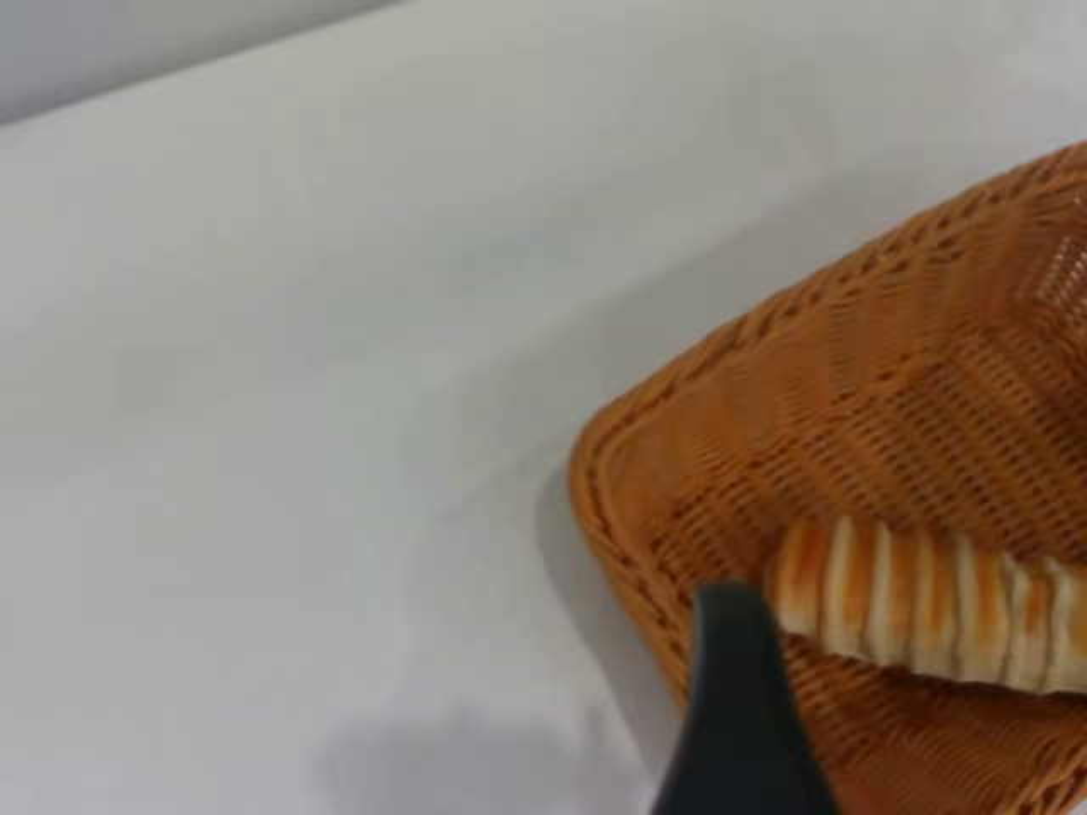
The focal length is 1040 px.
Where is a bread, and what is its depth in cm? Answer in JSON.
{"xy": [938, 607], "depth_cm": 39.3}
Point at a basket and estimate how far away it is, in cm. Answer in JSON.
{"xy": [904, 389], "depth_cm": 48.8}
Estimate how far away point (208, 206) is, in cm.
50.6
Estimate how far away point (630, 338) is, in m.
0.499
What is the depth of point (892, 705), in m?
0.437
